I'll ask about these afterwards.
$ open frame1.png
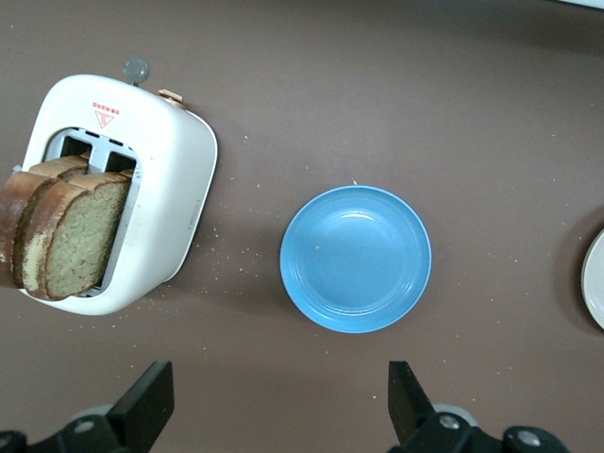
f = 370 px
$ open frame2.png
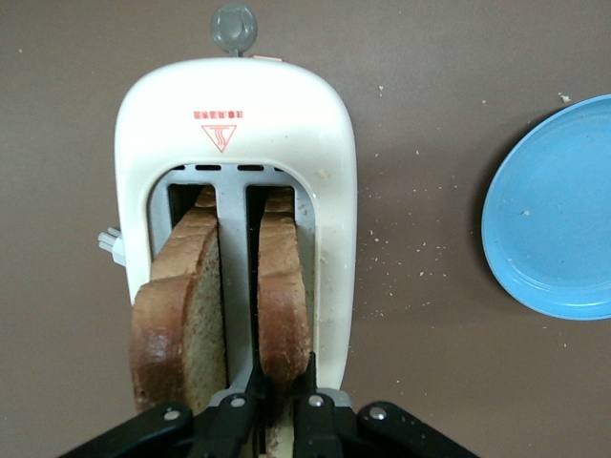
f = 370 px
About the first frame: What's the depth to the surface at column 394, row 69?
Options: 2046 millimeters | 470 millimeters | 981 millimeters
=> 470 millimeters
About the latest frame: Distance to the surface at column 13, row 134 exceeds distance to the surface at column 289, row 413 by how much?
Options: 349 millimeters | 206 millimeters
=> 206 millimeters
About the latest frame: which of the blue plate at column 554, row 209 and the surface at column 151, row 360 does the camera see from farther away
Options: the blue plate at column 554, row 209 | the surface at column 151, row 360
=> the blue plate at column 554, row 209
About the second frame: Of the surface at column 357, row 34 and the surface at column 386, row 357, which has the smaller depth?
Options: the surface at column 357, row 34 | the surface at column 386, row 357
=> the surface at column 357, row 34
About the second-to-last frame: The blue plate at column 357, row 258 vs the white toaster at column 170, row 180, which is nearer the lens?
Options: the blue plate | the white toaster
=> the white toaster
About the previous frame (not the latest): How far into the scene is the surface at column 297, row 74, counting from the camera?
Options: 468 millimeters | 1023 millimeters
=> 468 millimeters
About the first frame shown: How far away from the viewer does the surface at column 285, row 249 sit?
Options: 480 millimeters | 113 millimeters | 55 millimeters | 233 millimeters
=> 480 millimeters
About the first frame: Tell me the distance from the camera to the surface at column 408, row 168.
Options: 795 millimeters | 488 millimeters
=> 488 millimeters
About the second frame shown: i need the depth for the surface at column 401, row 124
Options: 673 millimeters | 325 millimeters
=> 325 millimeters
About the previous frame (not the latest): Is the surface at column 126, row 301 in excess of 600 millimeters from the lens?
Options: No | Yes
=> No
